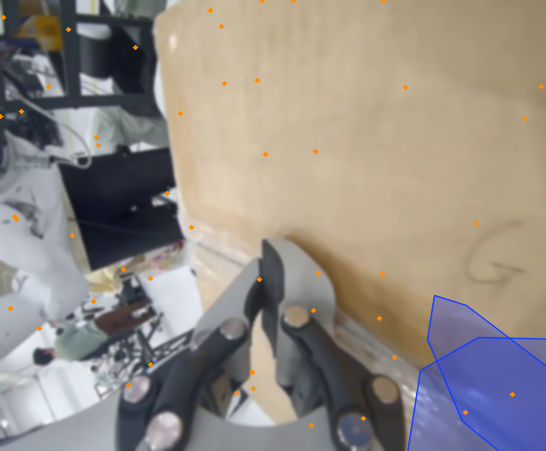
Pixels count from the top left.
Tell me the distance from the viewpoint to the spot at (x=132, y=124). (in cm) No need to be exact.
approximately 120 cm
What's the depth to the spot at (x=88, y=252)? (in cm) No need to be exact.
approximately 74 cm
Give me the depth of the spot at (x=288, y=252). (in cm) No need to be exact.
approximately 11 cm
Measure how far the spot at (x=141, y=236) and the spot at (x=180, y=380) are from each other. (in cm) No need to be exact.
approximately 87 cm
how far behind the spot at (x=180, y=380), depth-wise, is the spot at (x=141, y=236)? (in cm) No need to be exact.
approximately 77 cm
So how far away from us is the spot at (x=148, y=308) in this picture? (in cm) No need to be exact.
approximately 287 cm
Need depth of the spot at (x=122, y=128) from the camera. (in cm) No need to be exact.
approximately 118 cm
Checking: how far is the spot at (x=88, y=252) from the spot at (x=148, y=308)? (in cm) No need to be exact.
approximately 246 cm
